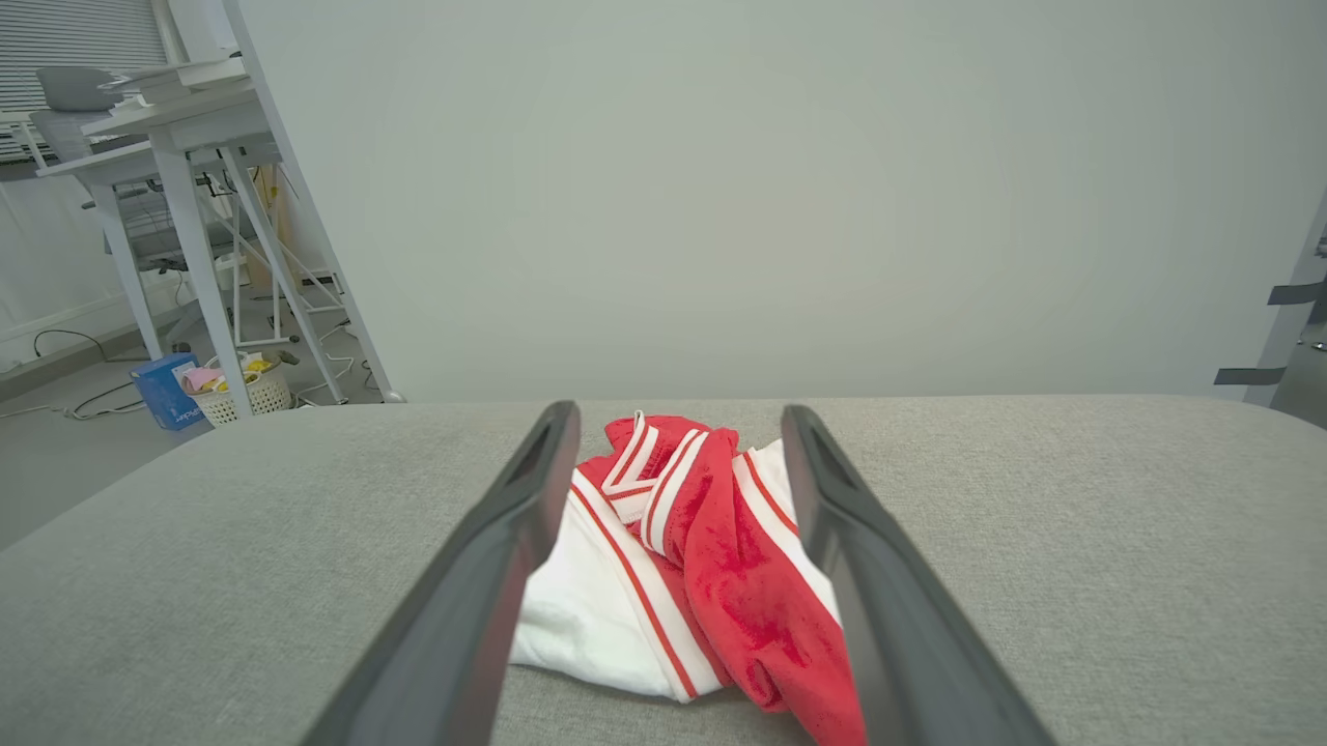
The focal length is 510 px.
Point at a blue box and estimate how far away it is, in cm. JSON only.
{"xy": [159, 376], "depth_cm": 142.4}
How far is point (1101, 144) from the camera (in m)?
0.460
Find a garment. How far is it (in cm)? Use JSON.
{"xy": [679, 607], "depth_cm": 23.6}
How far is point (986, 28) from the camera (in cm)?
44.6
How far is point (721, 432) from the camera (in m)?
0.290
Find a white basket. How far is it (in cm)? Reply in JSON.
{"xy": [270, 392], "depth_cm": 138.5}
